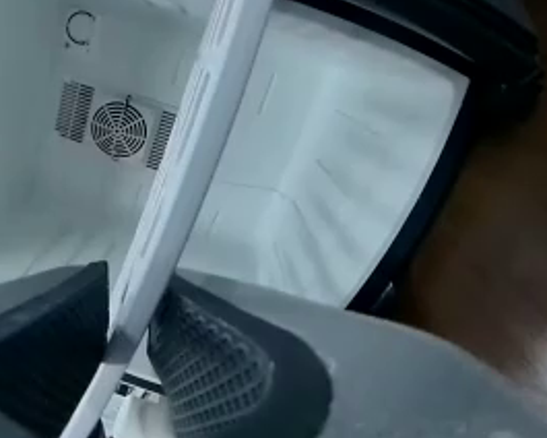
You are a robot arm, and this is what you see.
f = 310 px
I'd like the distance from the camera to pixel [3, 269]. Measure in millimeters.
I'd say 291mm.
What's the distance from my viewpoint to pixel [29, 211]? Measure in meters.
It's 0.372m away.
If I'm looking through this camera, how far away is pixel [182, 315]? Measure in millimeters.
Close to 96mm.
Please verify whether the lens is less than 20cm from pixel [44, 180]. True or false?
False.
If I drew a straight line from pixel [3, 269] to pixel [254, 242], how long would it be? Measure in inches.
About 13.7in apart.
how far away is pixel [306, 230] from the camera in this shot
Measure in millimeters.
It's about 382mm away.
